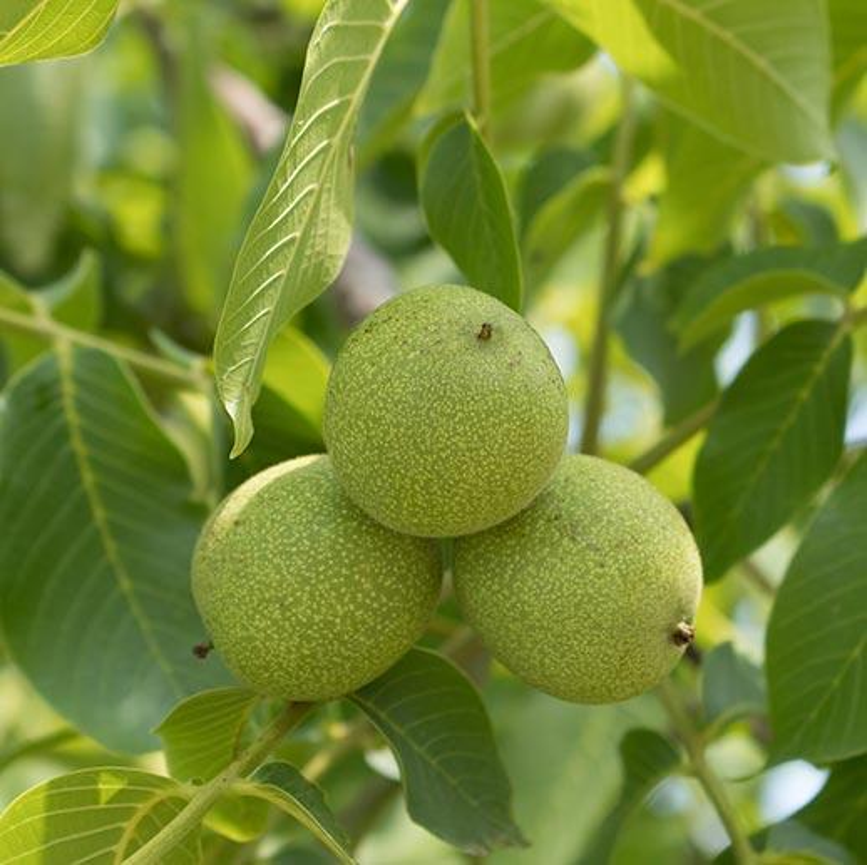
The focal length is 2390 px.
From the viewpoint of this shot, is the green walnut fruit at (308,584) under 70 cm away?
yes
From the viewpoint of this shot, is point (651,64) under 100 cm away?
yes
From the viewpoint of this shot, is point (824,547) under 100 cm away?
yes
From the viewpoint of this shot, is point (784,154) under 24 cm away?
no
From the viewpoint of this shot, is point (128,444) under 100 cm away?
yes
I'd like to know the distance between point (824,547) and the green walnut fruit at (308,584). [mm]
119
